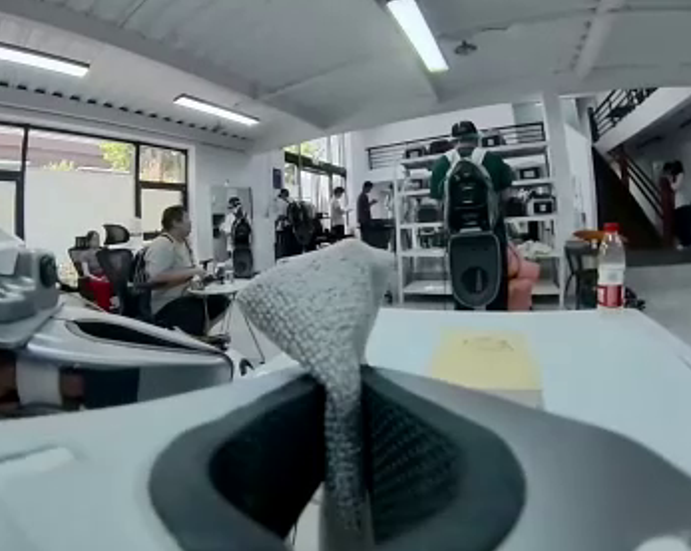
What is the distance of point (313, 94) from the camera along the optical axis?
3.648 metres

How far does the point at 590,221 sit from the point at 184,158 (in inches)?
307.54

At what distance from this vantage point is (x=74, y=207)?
3.333 meters

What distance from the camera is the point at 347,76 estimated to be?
3202mm

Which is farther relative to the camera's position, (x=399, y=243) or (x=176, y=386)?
(x=399, y=243)

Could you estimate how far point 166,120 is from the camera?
13.236 feet

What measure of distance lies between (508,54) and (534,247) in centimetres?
236.2

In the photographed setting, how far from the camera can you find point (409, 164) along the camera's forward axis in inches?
154.93

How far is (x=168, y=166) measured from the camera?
4.509 m

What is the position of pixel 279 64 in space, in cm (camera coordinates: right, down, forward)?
(-77.2, -238.9, 284.8)

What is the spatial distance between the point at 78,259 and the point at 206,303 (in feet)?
8.524

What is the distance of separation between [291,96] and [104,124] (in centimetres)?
282.7

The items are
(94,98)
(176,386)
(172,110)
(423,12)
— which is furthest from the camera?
(172,110)

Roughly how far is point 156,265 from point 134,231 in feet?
9.047

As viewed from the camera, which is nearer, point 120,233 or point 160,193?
point 120,233

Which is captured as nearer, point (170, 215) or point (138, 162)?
point (170, 215)

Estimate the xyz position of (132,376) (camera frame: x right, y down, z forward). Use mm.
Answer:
(-97, 50, 122)

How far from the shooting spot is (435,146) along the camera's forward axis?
3.738 m

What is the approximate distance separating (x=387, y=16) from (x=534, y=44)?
6.428 ft

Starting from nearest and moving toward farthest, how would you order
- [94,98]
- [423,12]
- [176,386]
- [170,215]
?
1. [176,386]
2. [423,12]
3. [170,215]
4. [94,98]

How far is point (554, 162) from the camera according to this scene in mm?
3283

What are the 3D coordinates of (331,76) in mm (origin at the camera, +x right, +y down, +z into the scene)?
(-177, -2449, 3181)

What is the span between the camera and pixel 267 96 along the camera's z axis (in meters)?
3.414
